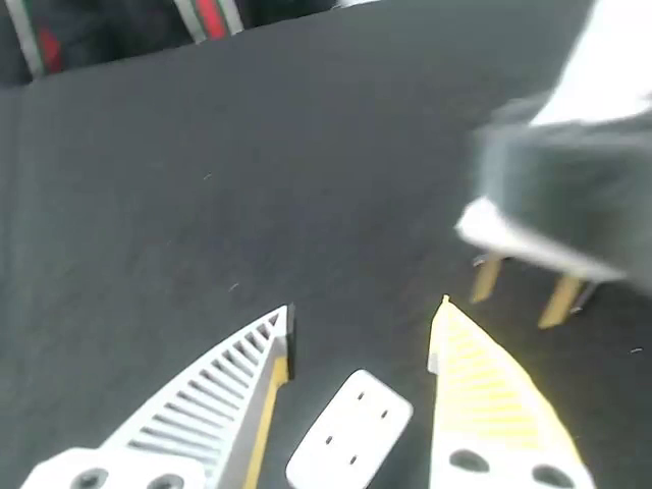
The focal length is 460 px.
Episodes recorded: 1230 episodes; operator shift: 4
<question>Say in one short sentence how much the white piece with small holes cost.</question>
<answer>I can't tell its price from a photo.</answer>
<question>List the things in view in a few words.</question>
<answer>Gripper fingers, white block with holes, blurry pronged object, dark surface, striped fabric</answer>
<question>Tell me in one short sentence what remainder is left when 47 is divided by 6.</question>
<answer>Dividing 47 by 6 leaves a remainder of 5.</answer>
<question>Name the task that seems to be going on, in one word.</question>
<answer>Grasping</answer>
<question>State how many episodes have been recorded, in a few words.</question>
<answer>1230 episodes</answer>
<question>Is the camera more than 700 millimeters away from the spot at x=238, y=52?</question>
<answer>no</answer>
